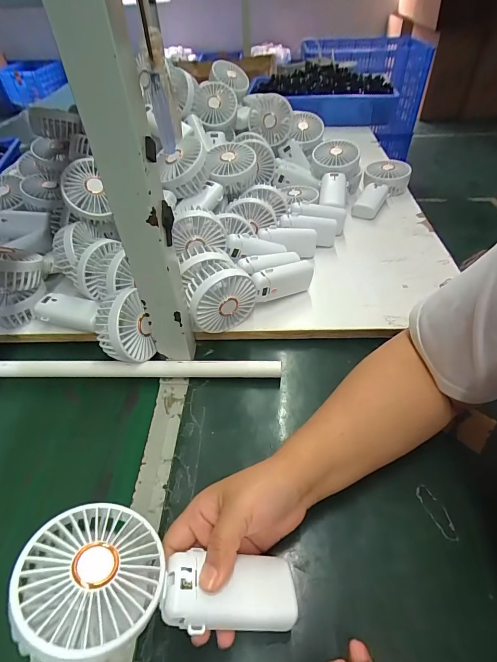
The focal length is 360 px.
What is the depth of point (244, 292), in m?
0.455
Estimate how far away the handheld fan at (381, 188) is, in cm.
70.2
